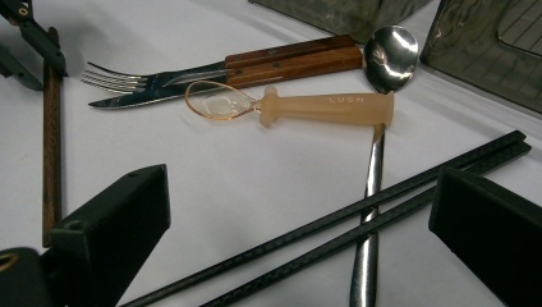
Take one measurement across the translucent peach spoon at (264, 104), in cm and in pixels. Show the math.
True size ≈ 13.8 cm
Edges: (185, 100), (393, 113)
Size in the image = sqrt((393 - 185)^2 + (113 - 100)^2) = 208 px
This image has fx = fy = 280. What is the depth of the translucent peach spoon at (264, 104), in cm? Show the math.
Distance from the camera = focal length * true size / size in the image = 280 * 13.8 / 208 = 18.6 cm
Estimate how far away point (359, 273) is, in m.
0.119
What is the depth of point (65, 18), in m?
0.315
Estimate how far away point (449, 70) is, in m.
0.180
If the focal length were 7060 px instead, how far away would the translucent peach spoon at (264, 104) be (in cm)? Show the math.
Distance from the camera = focal length * true size / size in the image = 7060 * 13.8 / 208 = 468.4 cm
